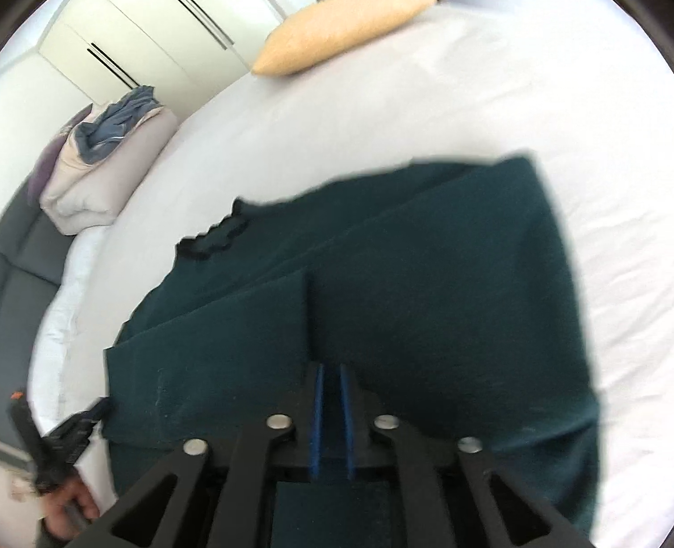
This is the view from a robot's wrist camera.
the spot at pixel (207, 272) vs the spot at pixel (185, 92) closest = the spot at pixel (207, 272)
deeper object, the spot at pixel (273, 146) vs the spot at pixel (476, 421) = the spot at pixel (273, 146)
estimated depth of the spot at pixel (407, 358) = 11 cm
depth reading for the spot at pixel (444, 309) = 11 cm
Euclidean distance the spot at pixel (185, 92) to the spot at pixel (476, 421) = 235 cm
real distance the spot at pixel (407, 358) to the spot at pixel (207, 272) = 19 cm
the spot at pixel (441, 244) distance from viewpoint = 13 cm
